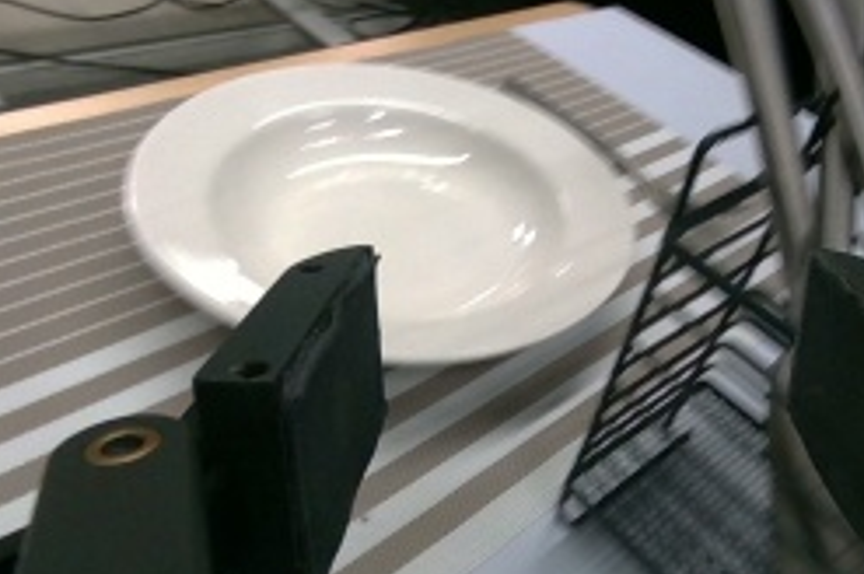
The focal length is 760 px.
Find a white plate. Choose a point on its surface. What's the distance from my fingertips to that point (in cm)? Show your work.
Where the fingertips would meet: at (575, 282), depth ≈ 10.8 cm
White plate: at (309, 162), depth ≈ 36.3 cm
Ahead = object depth - fingertip depth = 36.3 - 10.8 = 25.5 cm
Right of the fingertips ≈ -11.6 cm
Down from the fingertips ≈ -6.8 cm
Straight-line distance = sqrt(ahead^2 + right^2 + down^2) = sqrt(25.5^2 + (-11.6)^2 + (-6.8)^2) = 28.8 cm
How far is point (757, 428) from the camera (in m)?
0.311
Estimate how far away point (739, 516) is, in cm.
27.6
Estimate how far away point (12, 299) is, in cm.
28.5
